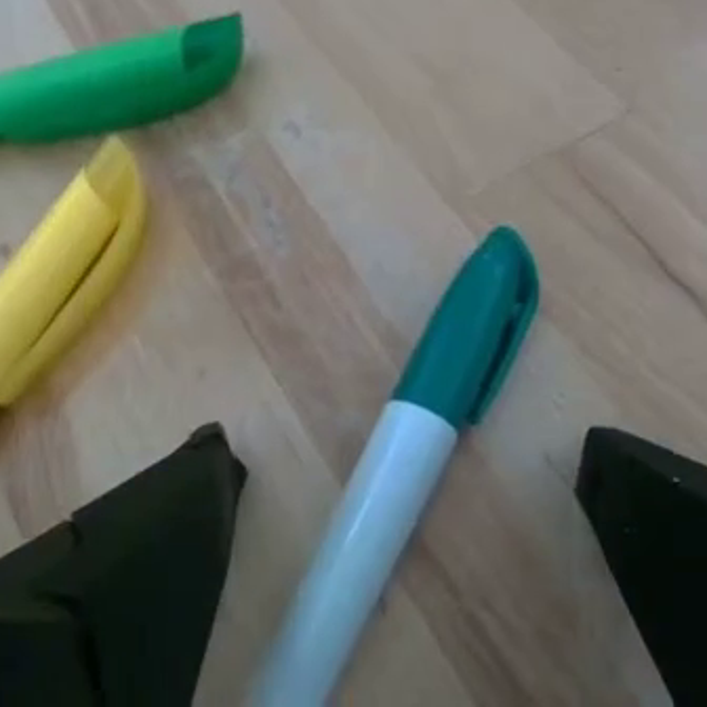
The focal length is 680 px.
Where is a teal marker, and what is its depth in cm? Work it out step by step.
Position in the image: (411, 466)
Opposite edges: (360, 457), (431, 494)
Span in pixels = sqrt((431 - 360)^2 + (494 - 457)^2) = 80 px
Physical span: about 1.2 cm
Distance = focal length * physical span / span in pixels = 680 * 1.2 / 80 = 10.2 cm
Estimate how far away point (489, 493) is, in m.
0.113
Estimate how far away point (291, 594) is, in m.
0.109
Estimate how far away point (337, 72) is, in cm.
14.9
